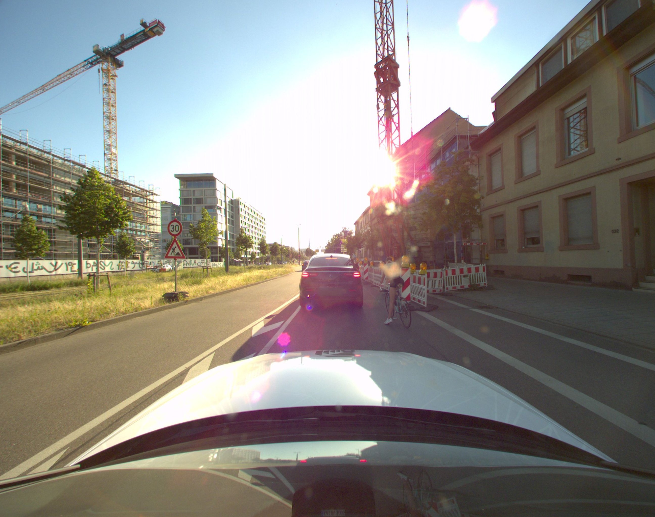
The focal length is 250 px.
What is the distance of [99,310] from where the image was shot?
6.79 m

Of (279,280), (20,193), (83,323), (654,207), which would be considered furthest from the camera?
(20,193)

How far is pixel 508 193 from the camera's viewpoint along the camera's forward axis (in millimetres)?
13403

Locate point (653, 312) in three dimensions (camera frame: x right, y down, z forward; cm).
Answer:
(743, 127, 566)

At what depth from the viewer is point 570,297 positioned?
25.8 feet

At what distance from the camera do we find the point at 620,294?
25.2ft

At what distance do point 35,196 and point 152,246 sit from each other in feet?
85.5

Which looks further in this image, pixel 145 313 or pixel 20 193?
pixel 20 193

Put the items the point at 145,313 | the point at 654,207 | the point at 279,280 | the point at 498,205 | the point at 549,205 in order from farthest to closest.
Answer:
the point at 279,280 > the point at 498,205 > the point at 549,205 > the point at 654,207 > the point at 145,313

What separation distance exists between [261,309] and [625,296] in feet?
35.9

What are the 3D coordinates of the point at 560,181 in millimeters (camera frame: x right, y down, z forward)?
(9763, -3168, 10456)

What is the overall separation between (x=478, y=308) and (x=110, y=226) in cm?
1521

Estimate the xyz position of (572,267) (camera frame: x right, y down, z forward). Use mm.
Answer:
(9855, 411, 10043)

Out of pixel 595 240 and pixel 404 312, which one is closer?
pixel 404 312

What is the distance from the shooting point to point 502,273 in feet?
46.8

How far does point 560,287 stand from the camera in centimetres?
967

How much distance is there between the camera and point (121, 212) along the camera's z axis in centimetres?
1137

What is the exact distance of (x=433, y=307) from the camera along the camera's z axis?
7.23m

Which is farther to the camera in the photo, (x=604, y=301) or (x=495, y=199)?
(x=495, y=199)

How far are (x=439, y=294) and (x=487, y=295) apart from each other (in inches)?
68.1

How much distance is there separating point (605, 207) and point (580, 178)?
1522mm

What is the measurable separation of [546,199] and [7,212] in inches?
2485

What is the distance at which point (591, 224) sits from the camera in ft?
30.6
